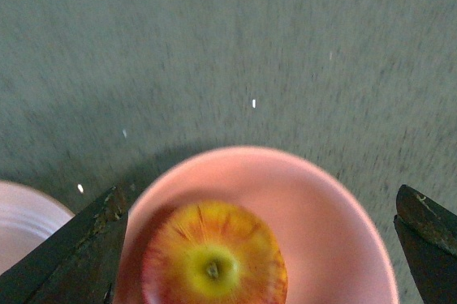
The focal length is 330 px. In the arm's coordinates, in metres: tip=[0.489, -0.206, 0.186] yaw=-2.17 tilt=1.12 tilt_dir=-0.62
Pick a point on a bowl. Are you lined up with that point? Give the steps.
Bowl: at (332, 223)
Going straight down, the gripper lands at: (238, 235)
Offset right in the image ≈ 0.053 m
Offset up in the image ≈ 0.013 m
Image right, in the arm's axes = (cos(yaw), sin(yaw)) = (cos(-2.17), sin(-2.17)) = (-0.564, -0.826)
Image up, in the arm's axes = (-sin(yaw), cos(yaw)) = (0.826, -0.564)
Move = offset right * image right + offset up * image up = 0.053 * (-0.564, -0.826) + 0.013 * (0.826, -0.564) = (-0.019, -0.051) m
Target = tip + move = (0.489, -0.206) + (-0.019, -0.051) = (0.470, -0.257) m
Length of the move = sqrt((-0.019)^2 + (-0.051)^2) = 0.054 m
Lined up (within 0.02 m)? 0.054 >= 0.02, so no
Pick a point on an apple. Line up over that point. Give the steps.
Apple: at (214, 267)
Going straight down, the gripper lands at: (238, 235)
Offset right in the image ≈ -0.010 m
Offset up in the image ≈ -0.013 m
Image right, in the arm's axes = (cos(yaw), sin(yaw)) = (cos(-2.17), sin(-2.17)) = (-0.564, -0.826)
Image up, in the arm's axes = (-sin(yaw), cos(yaw)) = (0.826, -0.564)
Move = offset right * image right + offset up * image up = -0.010 * (-0.564, -0.826) + (-0.013) * (0.826, -0.564) = (-0.005, 0.016) m
Target = tip + move = (0.489, -0.206) + (-0.005, 0.016) = (0.484, -0.190) m
Length of the move = sqrt((-0.005)^2 + 0.016^2) = 0.017 m
Lined up before the move (within 0.02 m)? 0.017 < 0.02, so yes
